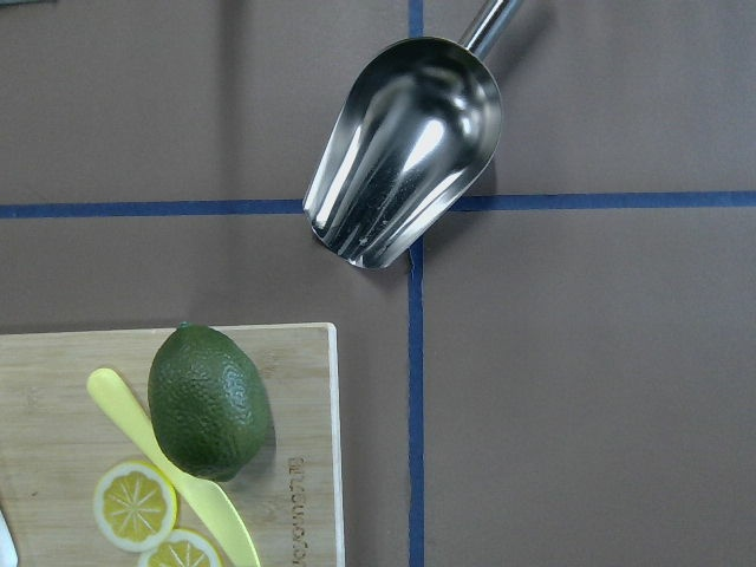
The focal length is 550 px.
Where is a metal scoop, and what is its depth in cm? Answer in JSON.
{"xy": [418, 124], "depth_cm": 34.6}
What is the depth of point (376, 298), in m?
0.371
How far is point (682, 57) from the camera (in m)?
0.361
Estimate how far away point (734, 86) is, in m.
0.358
